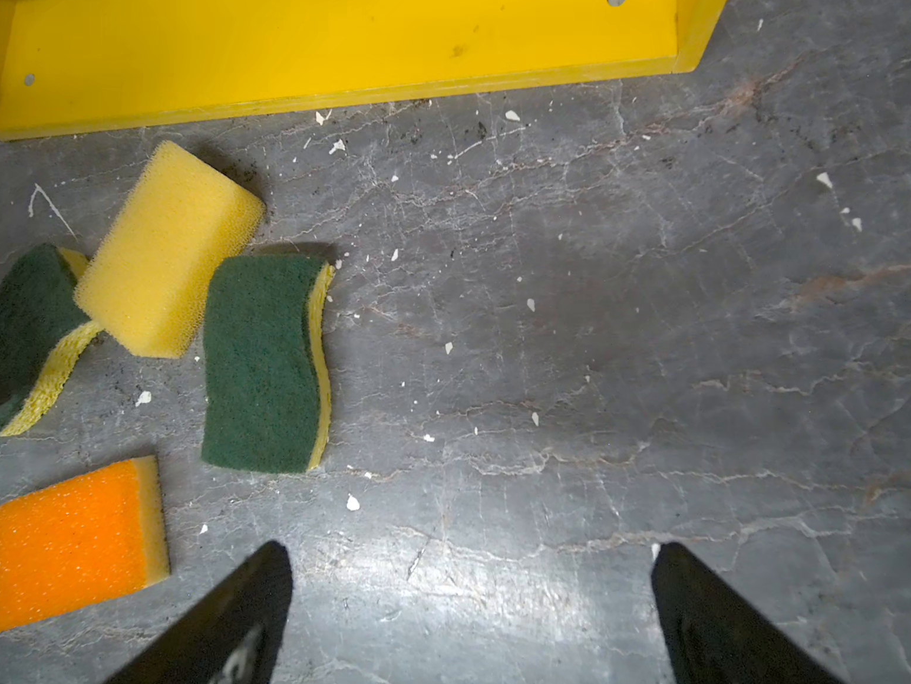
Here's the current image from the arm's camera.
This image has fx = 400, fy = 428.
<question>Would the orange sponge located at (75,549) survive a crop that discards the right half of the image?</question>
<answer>yes</answer>
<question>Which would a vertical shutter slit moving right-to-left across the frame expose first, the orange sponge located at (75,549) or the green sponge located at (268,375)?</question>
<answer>the green sponge</answer>
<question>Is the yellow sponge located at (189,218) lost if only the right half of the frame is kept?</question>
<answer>yes</answer>
